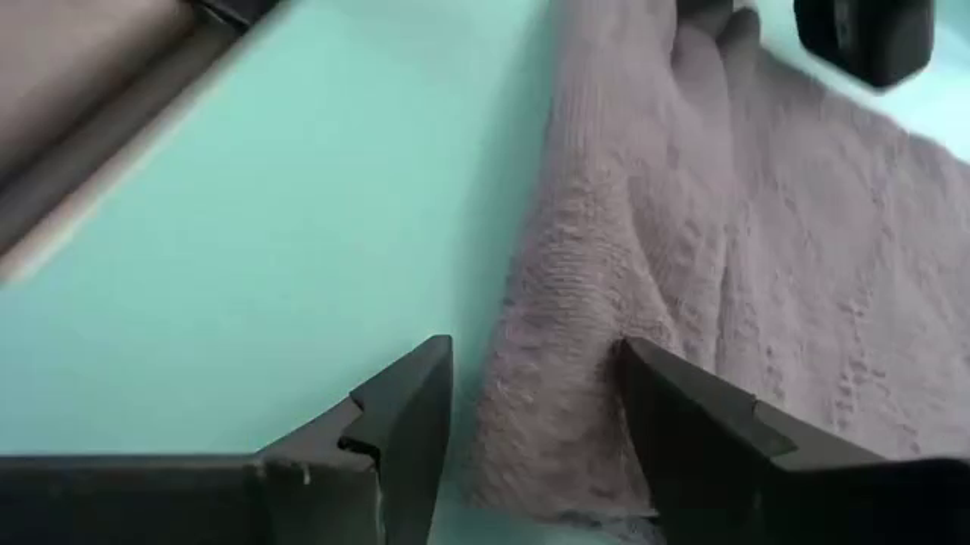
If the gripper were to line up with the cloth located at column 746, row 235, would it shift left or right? right
